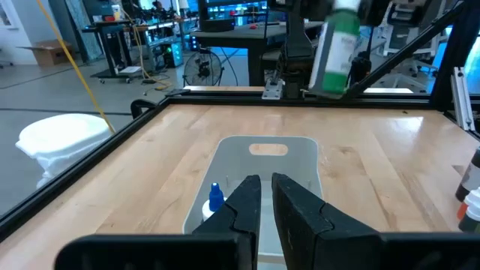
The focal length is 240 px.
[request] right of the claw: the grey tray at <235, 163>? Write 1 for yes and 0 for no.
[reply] 0
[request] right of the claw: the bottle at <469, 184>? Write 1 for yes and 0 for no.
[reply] 1
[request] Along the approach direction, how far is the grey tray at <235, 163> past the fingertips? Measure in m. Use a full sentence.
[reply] Looking down the gripper's axis, the fingertips are behind the grey tray at <235, 163> by 0.245 meters.
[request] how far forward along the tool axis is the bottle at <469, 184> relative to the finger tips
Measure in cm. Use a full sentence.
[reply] To be level with the bottle at <469, 184>, the gripper must still advance 18.1 centimeters.
